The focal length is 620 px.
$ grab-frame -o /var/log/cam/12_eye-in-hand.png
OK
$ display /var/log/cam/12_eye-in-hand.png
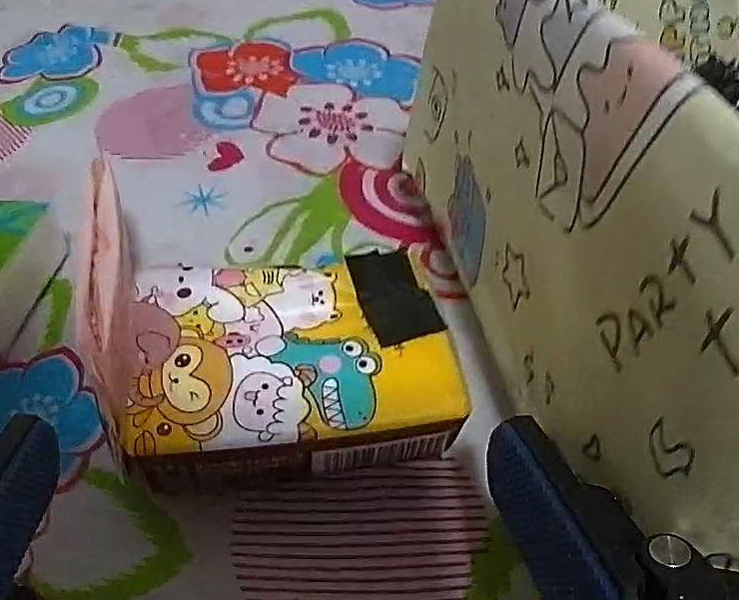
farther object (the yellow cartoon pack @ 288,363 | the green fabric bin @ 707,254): The yellow cartoon pack
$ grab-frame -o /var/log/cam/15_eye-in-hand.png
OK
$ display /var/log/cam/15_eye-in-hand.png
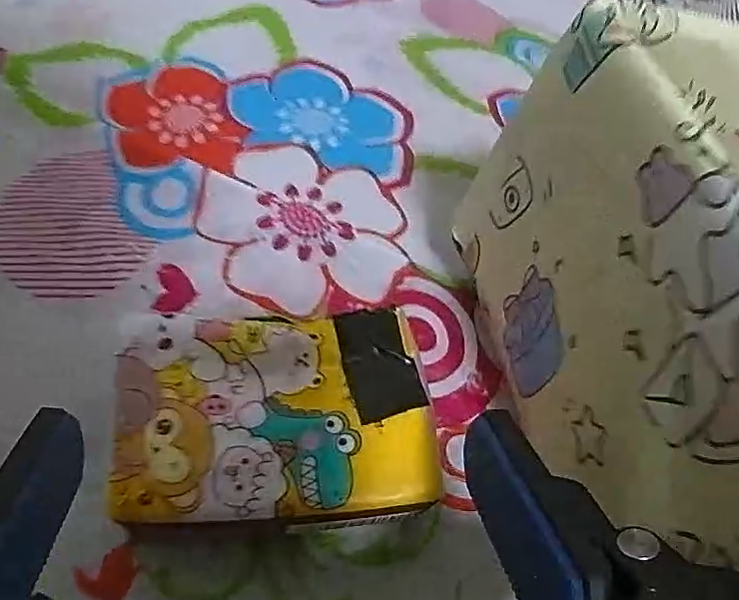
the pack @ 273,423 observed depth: 132 mm
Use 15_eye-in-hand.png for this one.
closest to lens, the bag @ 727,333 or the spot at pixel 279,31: The bag @ 727,333
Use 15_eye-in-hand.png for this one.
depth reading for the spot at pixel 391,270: 193 mm
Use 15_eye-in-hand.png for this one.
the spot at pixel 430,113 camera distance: 242 mm
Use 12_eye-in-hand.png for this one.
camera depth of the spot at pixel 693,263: 80 mm
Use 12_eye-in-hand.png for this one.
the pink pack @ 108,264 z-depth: 130 mm
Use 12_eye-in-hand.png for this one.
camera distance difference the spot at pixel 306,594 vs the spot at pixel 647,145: 33 mm
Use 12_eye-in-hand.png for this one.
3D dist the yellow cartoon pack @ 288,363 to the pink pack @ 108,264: 47 mm
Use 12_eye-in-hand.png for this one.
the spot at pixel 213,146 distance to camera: 232 mm
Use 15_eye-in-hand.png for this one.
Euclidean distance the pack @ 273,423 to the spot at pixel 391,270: 76 mm
